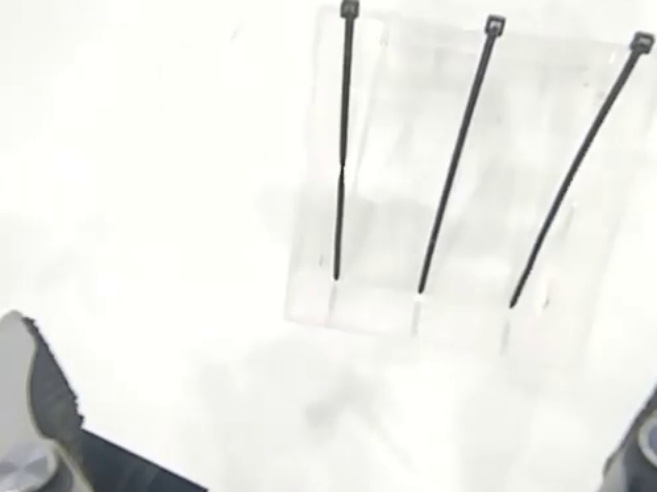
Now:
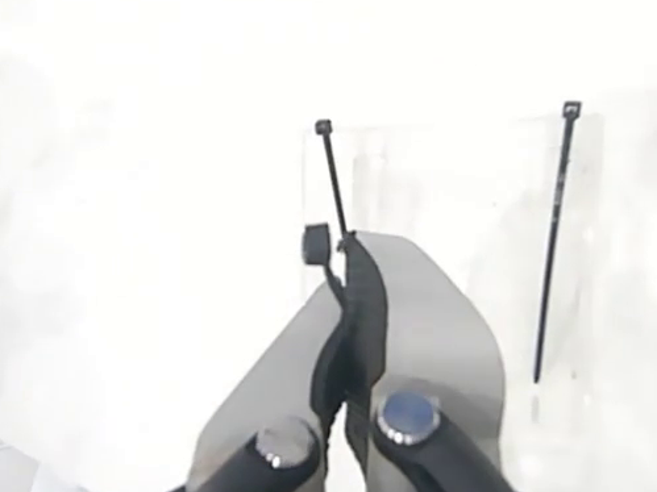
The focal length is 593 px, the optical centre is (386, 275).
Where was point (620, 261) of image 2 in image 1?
[633, 197]
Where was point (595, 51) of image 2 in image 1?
out of view
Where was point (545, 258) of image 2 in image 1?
[559, 185]
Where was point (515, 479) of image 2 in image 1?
[491, 395]
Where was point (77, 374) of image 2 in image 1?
out of view
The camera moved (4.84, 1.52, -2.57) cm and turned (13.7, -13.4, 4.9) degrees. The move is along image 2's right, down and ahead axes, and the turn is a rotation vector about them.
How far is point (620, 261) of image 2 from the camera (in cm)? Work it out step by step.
In image 1: (633, 197)
Lens distortion: small
With the camera's turn undone = (633, 197) rotated by (-13.7, 13.4, -4.9) degrees = (812, 309)
Disparity in x = 812 - 620 = 192 px
Pixels from centre = 812 - 386 = 426 px
Depth = (focal length * move right - pixels from centre * move ahead) / disparity = (593 * 4.84 - 426 * (-2.57)) / 192 = (2870.12 - (-1094.82)) / 192 = 3964.94 / 192 = 20.7 cm
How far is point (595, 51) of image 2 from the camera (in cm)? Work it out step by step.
In image 1: out of view, so can't triangulate
Estimated depth ~ 20.6 cm
